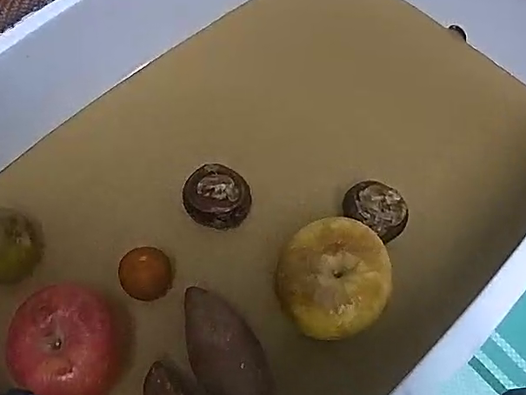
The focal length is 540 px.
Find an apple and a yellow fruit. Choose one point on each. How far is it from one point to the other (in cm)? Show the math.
Apple: pixel (62, 339), depth ≈ 25.8 cm
Yellow fruit: pixel (332, 268), depth ≈ 27.2 cm
Offset in the image plane ≈ 14.3 cm
Depth offset = 27.2 - 25.8 = 1.4 cm
Straight-line distance = √(offset in the image plane² + depth offset²) = √(14.3² + 1.4²) = 14.4 cm
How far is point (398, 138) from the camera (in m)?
0.368
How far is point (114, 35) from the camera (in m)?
0.350
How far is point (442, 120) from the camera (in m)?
0.374
